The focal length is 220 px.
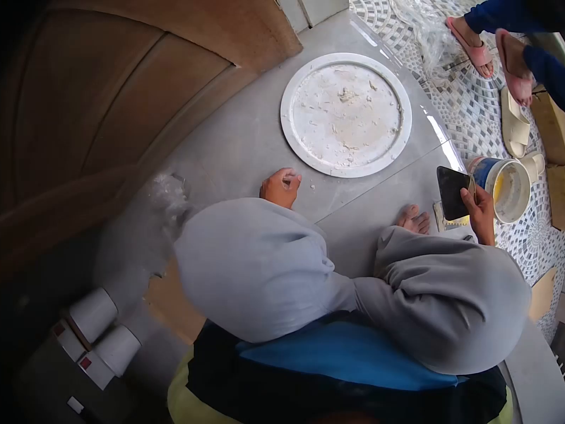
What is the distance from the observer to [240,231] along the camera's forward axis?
0.165m

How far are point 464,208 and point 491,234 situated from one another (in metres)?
0.082

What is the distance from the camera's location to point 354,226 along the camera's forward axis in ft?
1.713

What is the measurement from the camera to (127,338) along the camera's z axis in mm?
1342

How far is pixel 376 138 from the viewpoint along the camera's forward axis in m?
0.441

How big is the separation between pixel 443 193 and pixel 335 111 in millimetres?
301

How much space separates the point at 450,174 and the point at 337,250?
0.335 metres

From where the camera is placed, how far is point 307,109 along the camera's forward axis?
1.512 ft

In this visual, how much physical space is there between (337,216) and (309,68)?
371 mm

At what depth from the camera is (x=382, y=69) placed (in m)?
0.369

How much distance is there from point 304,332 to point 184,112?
1.664 ft

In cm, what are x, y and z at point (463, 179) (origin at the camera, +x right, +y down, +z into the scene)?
(35.5, -7.1, 31.5)

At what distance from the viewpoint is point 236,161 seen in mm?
559

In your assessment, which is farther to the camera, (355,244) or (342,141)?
(355,244)

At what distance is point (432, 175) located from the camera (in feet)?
1.384

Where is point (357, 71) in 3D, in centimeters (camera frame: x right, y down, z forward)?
(16.2, -32.4, 39.6)

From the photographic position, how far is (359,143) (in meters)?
0.455

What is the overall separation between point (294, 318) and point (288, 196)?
11.47 inches

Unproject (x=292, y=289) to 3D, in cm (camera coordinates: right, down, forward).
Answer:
(0.8, 7.0, 18.9)
